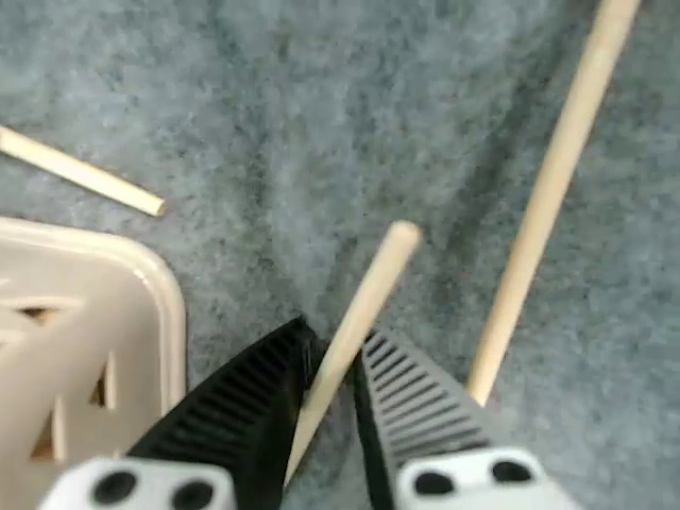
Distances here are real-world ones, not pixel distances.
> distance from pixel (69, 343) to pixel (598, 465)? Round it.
13 cm
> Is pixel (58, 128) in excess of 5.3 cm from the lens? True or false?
true
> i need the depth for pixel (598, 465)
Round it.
13 cm
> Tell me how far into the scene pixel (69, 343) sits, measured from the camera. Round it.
9 cm
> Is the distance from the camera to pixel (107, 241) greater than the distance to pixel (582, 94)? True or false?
true
